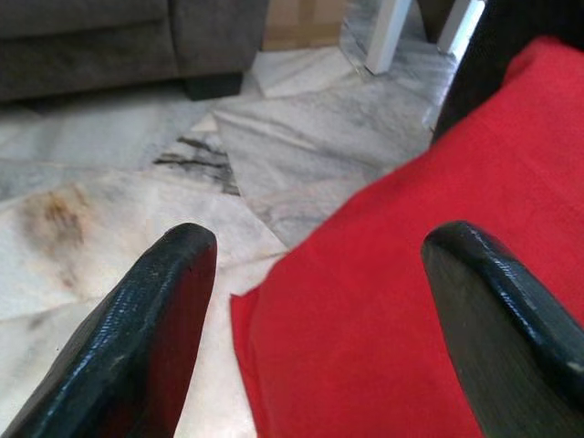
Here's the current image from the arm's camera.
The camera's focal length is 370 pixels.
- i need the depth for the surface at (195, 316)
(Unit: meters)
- It's roughly 0.085m from the lens.
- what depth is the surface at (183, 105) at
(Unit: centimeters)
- The depth is 86.7cm.
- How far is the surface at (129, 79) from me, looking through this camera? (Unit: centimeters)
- Its depth is about 77.6cm.
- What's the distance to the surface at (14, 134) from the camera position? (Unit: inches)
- Somewhere near 31.2in.
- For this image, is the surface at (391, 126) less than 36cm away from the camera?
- nope
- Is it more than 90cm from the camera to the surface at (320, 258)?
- nope
